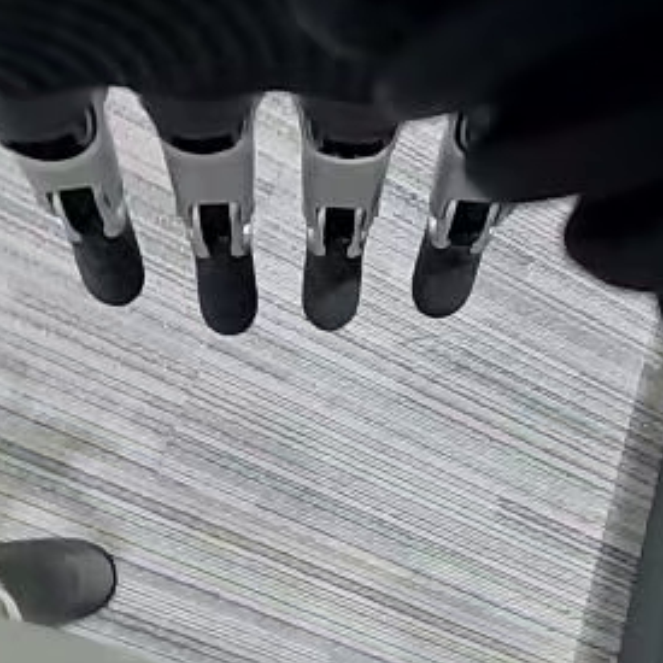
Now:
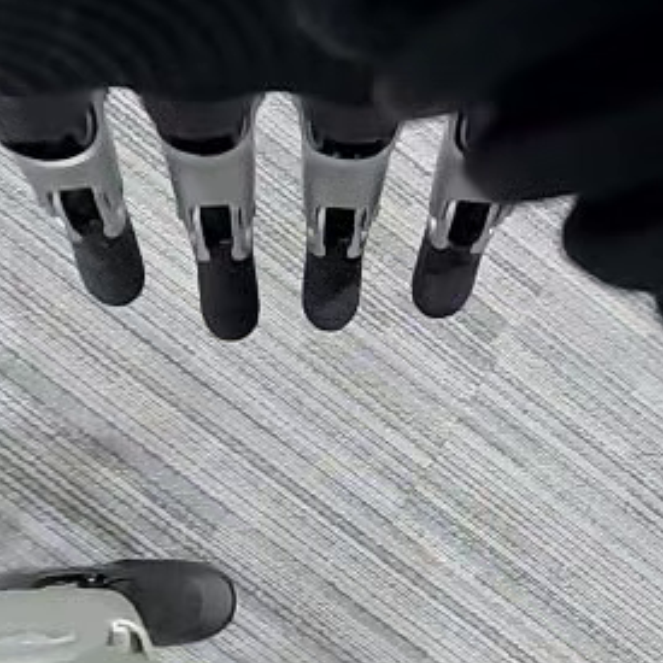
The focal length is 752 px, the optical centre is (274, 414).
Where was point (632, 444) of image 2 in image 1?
[393, 333]
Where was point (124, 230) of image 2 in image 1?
on the gripper
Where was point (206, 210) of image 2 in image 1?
on the gripper
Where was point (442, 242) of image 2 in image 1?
on the gripper
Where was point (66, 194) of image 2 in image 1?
on the gripper
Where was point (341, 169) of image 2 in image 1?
on the gripper
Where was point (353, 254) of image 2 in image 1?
on the gripper
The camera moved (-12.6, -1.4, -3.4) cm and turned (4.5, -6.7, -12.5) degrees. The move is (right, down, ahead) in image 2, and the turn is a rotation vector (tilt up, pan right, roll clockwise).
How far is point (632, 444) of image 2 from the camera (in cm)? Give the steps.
Same point in image 1: (393, 333)
Lens distortion: small
Corrected for the turn = (393, 333) rotated by (-4.5, 6.7, 12.5) degrees = (493, 429)
Disparity in x = 493 − 632 = -139 px
Pixels from centre = 493 − 274 = 219 px
Depth = (focal length × move right − pixels from centre × move ahead) ÷ disparity = (752 × (-12.6) − 219 × (-3.4)) ÷ (-139) = (-9475.2 − (-744.6)) ÷ (-139) = -8730.6 ÷ (-139) = 62.8 cm
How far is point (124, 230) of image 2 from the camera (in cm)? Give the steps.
Same point in image 1: it moves with the camera, so can't triangulate
Depth by eye ≈ 15.5 cm
